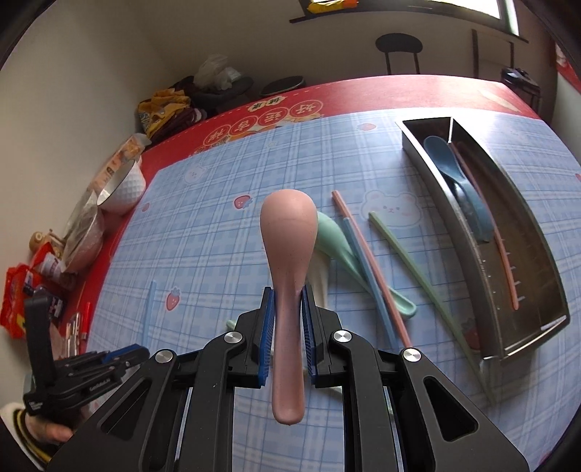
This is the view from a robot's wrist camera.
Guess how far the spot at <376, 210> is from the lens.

Approx. 0.218 metres.

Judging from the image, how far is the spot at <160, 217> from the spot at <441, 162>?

Approx. 0.439 metres.

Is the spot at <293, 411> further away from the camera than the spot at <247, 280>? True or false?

False.

